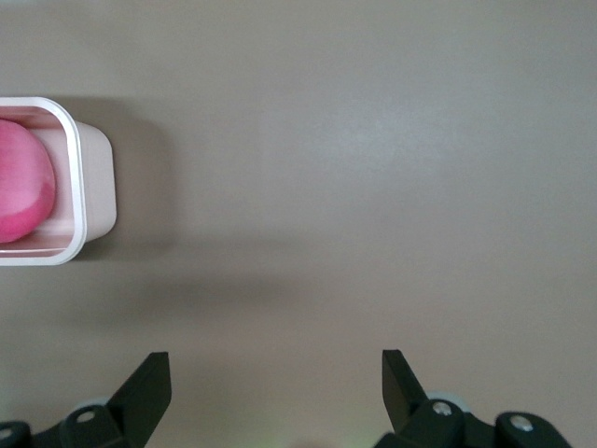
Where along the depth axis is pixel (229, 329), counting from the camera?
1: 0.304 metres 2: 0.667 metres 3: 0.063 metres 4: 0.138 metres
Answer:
2: 0.667 metres
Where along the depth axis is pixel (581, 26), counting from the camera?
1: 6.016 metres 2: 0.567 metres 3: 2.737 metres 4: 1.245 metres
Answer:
2: 0.567 metres
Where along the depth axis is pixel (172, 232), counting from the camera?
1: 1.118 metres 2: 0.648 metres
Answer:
2: 0.648 metres
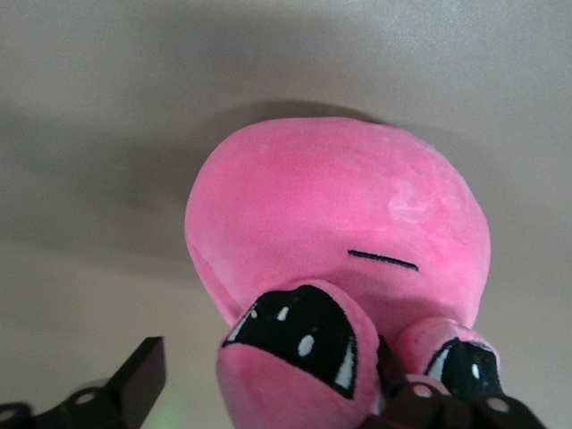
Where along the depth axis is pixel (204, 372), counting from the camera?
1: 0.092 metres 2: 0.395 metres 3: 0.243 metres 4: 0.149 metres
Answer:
2: 0.395 metres
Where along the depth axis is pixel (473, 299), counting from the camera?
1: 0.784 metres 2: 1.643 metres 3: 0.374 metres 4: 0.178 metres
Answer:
4: 0.178 metres
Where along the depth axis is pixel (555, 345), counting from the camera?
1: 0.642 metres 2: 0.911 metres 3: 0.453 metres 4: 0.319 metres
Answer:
4: 0.319 metres
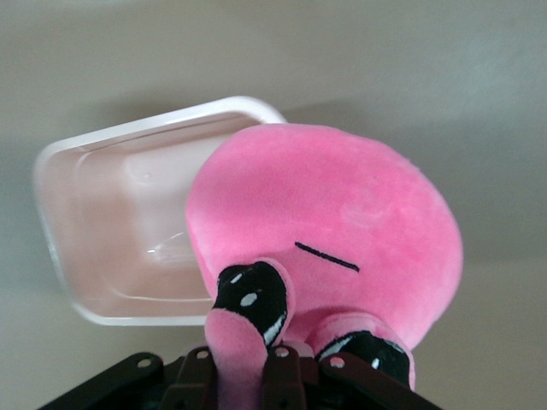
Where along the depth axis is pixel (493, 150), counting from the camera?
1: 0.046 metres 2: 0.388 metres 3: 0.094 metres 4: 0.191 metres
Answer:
2: 0.388 metres
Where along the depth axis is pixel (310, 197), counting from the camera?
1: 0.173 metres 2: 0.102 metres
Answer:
1: 0.173 metres
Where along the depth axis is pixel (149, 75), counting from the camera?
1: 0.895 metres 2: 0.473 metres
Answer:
2: 0.473 metres
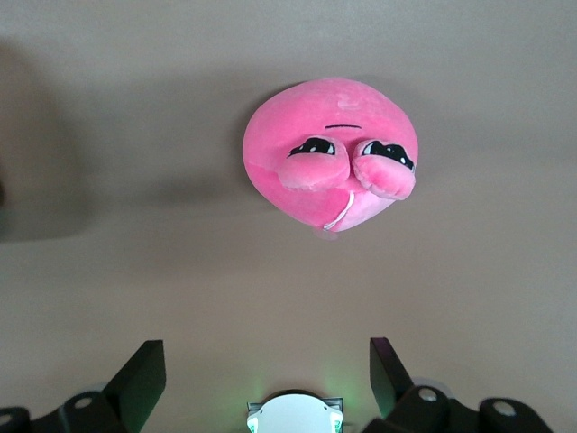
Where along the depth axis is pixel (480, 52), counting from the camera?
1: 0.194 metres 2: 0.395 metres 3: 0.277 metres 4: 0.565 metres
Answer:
2: 0.395 metres
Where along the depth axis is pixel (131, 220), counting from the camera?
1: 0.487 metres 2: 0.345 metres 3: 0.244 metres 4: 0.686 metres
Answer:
1: 0.487 metres
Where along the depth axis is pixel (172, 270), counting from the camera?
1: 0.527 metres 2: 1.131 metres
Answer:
1: 0.527 metres
